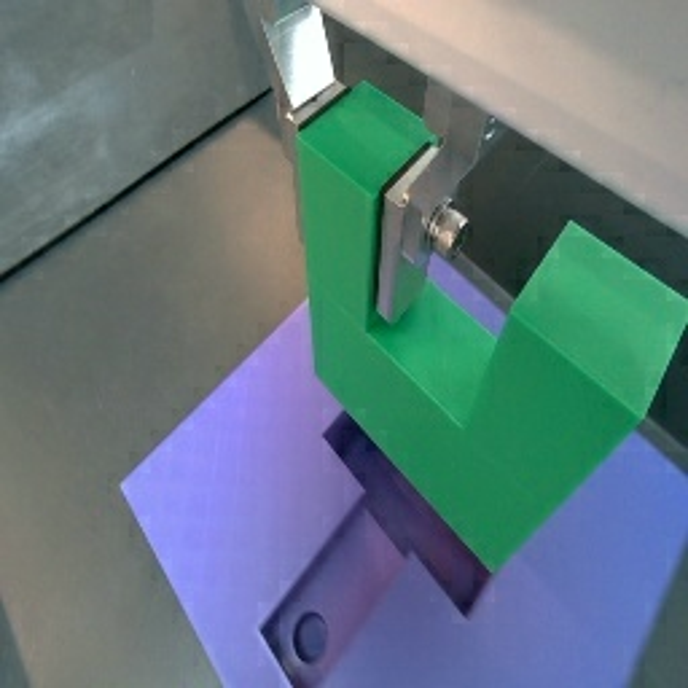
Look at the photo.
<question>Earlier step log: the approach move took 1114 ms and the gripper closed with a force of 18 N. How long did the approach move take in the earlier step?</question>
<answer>The approach move took 1114 ms.</answer>
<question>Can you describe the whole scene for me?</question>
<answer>A metal gripper holds a green U-shaped piece by one of its upright arms. Below it is a flat purple-blue plate with a recessed slot and a round hole, resting on a dull grey surface. A dark grey panel stands in the upper left, and a pale, blurry part of the equipment crosses the upper right.</answer>
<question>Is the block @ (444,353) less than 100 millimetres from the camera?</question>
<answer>No</answer>
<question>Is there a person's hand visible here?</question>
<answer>No, there isn't.</answer>
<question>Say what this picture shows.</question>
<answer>A metal gripper is holding a green U-shaped piece above a purple-blue plate with a recess cut into it.</answer>
